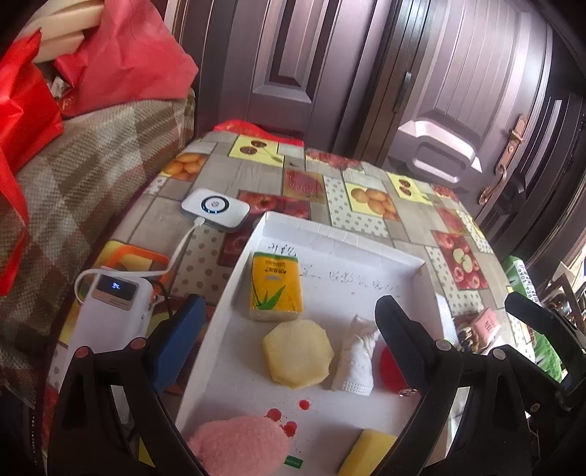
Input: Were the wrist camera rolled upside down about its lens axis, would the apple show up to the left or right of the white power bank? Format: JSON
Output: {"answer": "left"}
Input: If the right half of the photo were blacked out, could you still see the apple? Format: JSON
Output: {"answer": "no"}
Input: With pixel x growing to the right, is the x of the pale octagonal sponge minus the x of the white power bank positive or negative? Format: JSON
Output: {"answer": "positive"}
